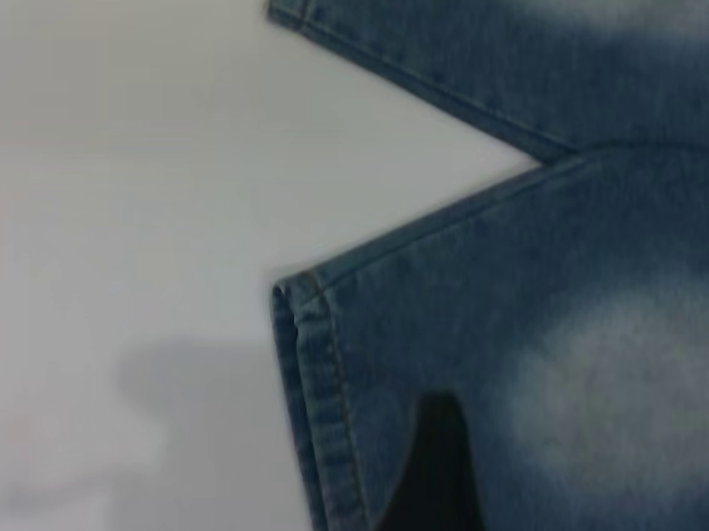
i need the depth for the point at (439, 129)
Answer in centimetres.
Roughly 32.3 cm.
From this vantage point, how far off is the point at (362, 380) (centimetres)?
Roughly 30.2 cm.
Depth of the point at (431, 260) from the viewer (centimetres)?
Roughly 31.1 cm.
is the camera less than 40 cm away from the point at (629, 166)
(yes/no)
Yes.
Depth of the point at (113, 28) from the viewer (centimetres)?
Roughly 31.3 cm.
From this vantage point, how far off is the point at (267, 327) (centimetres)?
Roughly 30.4 cm.
